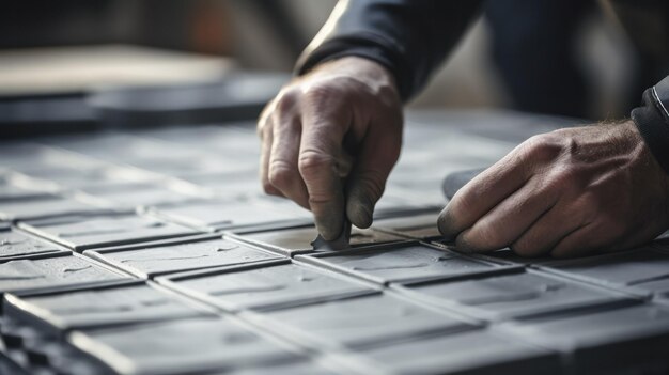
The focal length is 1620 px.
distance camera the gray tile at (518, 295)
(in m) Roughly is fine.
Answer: 1.2
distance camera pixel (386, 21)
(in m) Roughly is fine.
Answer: 1.7
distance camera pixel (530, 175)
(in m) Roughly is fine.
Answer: 1.3
